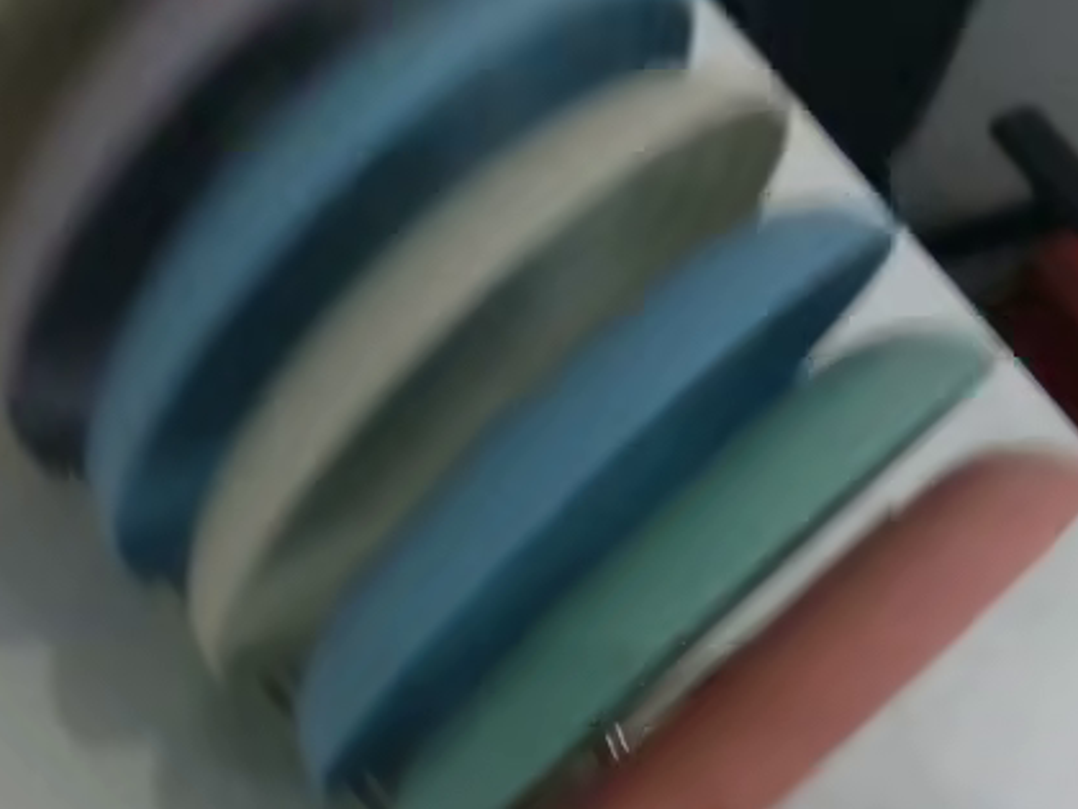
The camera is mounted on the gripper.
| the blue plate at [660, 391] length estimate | 16.5 centimetres |
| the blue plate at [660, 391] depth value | 29.9 centimetres |
